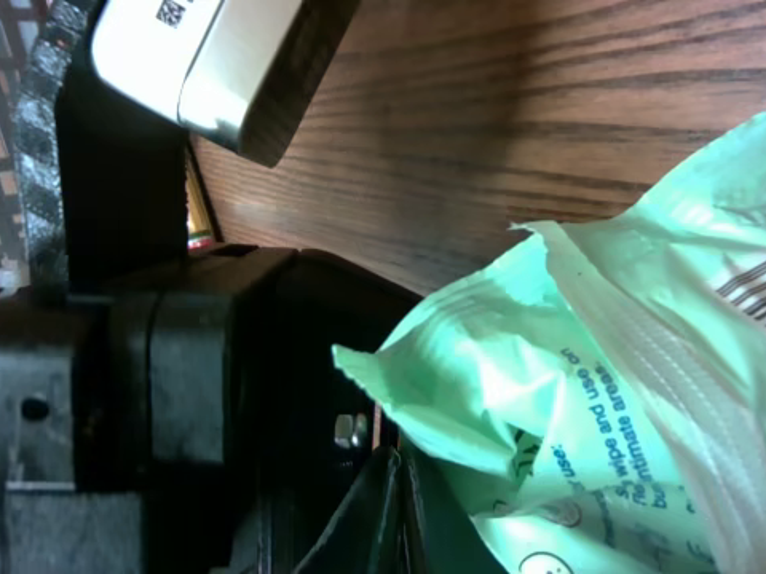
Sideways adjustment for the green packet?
right by 3.1 cm
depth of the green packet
7.0 cm
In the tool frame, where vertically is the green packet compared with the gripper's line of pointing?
up by 3.0 cm
